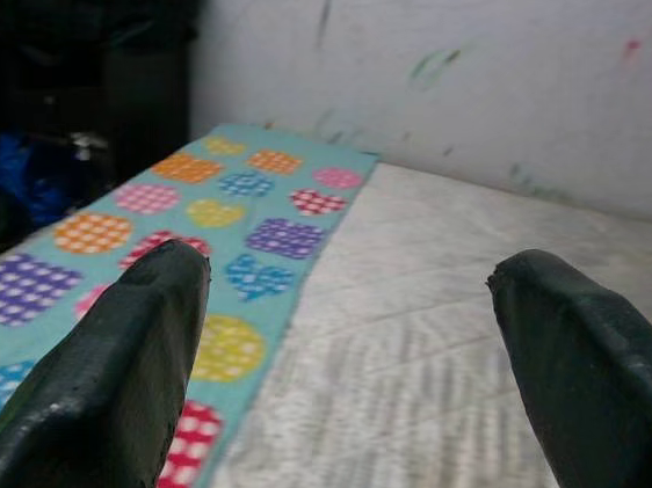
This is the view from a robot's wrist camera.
The distance from the camera to the spot at pixel (x=607, y=259) is 1042 mm.
The depth of the spot at pixel (x=303, y=322) is 730 mm.
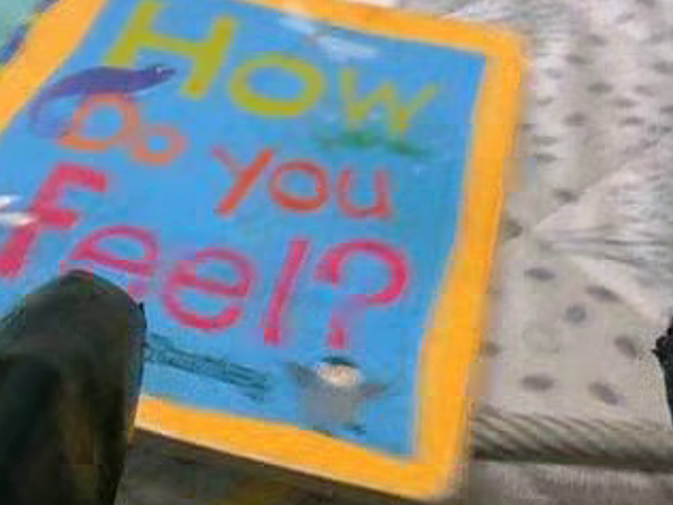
The distance from the camera to the spot at pixel (x=484, y=116) is 287 mm.
The depth of the spot at pixel (x=133, y=154) is 262 mm.
